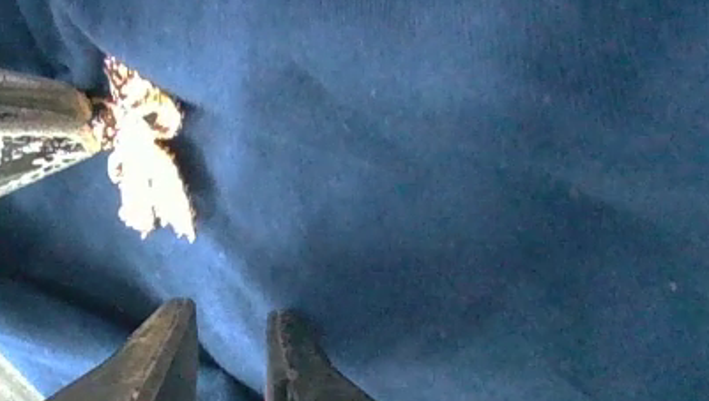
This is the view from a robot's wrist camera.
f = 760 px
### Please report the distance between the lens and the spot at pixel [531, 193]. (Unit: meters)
0.101 meters

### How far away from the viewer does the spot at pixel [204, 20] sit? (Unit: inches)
4.6 inches

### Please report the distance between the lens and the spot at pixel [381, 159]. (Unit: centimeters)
11.4 centimeters

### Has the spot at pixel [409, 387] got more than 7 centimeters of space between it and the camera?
yep

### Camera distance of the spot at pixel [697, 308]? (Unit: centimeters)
9.4 centimeters

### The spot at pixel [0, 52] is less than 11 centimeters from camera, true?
nope

